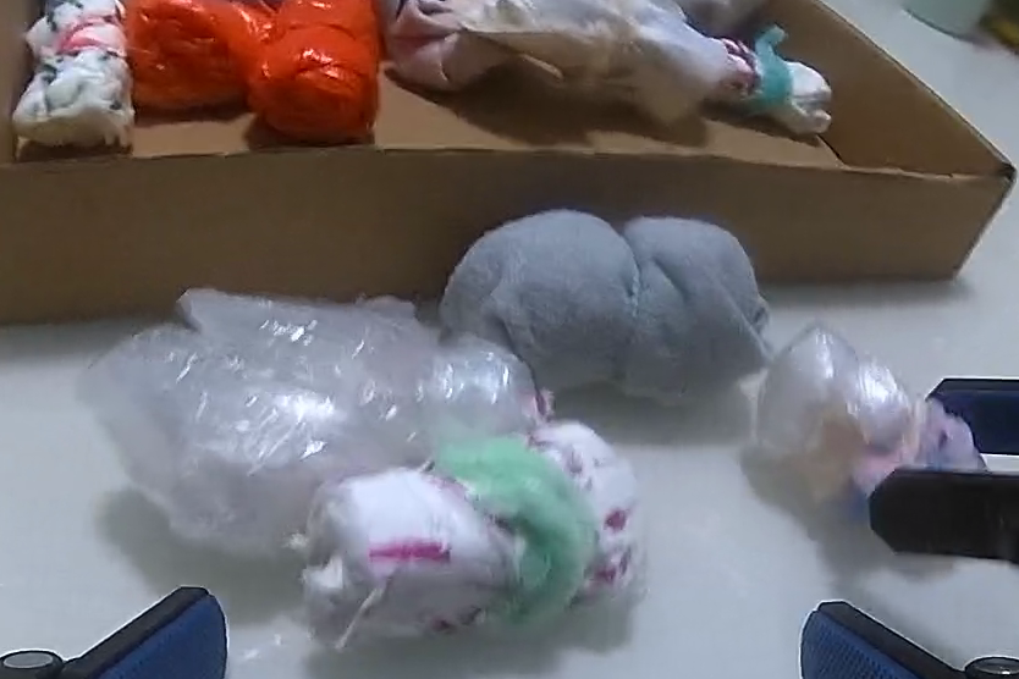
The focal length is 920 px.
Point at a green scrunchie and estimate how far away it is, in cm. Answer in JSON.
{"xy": [512, 485], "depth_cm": 15.2}
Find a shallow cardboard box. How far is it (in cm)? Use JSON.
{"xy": [899, 187], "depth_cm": 25.8}
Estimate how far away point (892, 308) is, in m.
0.285
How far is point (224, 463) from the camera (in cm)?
14.4
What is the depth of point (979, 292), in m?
0.308
